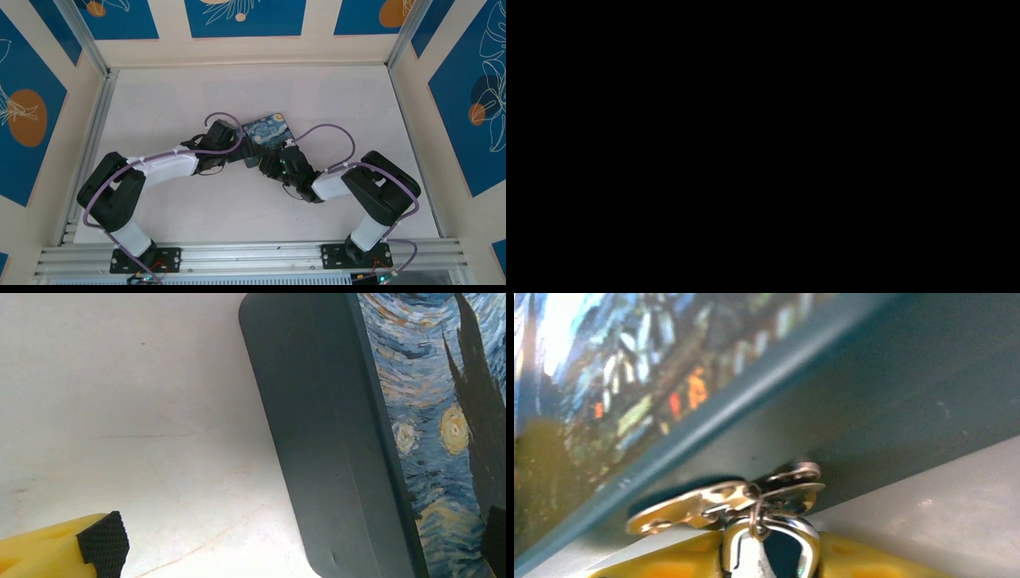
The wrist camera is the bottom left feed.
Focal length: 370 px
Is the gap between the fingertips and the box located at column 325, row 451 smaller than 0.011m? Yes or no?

no

